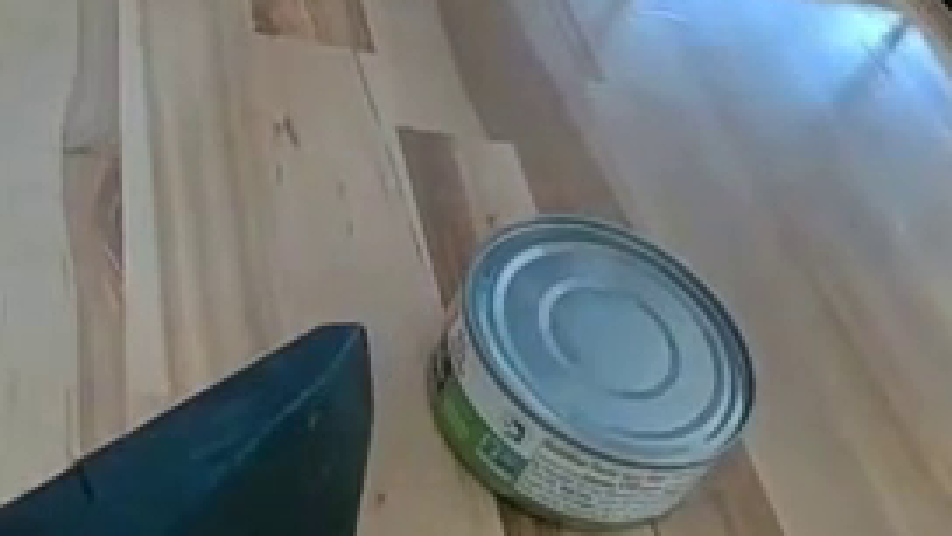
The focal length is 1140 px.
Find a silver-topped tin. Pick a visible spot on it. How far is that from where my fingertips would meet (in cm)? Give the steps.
Where the fingertips would meet: at (715, 365), depth ≈ 10.9 cm
Silver-topped tin: at (589, 373), depth ≈ 29.1 cm
Forward = object depth − fingertip depth = 29.1 − 10.9 = 18.2 cm
Right of the fingertips ≈ -1.5 cm
Down from the fingertips ≈ 3.3 cm
Total distance = √(forward² + right² + down²) = √(18.2² + (-1.5)² + 3.3²) = 18.6 cm
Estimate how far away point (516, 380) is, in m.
0.28
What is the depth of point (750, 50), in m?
0.55
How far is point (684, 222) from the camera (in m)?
0.42
